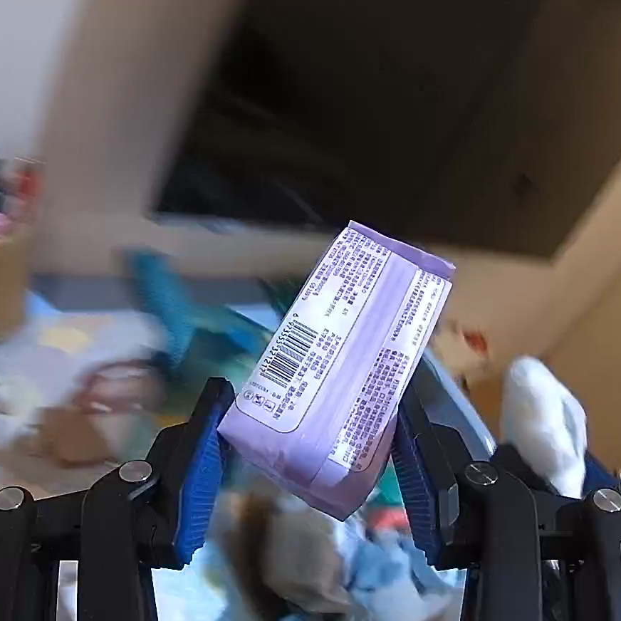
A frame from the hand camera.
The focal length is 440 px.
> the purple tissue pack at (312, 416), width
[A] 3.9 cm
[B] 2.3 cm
[A]
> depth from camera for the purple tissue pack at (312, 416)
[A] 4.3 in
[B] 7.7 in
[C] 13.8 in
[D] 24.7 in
[A]
